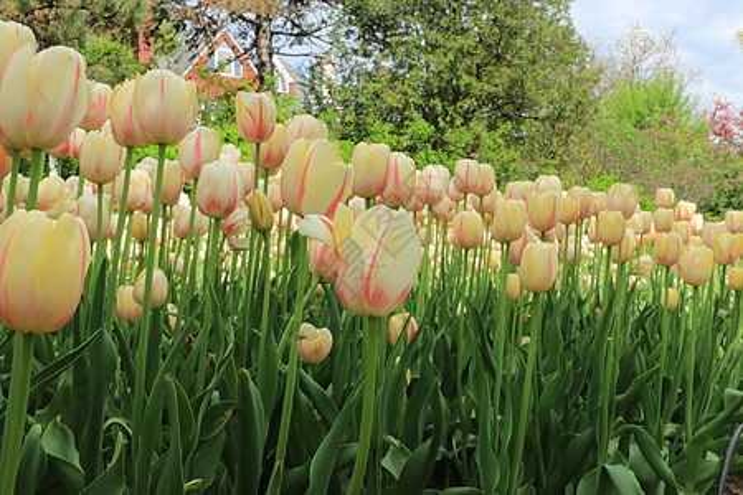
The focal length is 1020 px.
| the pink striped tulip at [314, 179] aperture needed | 5.9 cm |
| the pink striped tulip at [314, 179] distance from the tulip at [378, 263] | 9.3 cm |
